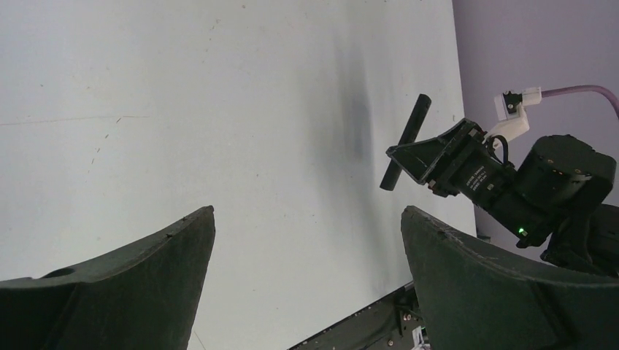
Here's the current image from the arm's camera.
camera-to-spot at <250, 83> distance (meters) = 0.40
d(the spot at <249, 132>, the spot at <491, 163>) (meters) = 0.30
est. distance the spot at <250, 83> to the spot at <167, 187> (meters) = 0.17
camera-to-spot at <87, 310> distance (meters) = 0.06
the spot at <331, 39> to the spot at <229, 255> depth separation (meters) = 0.13
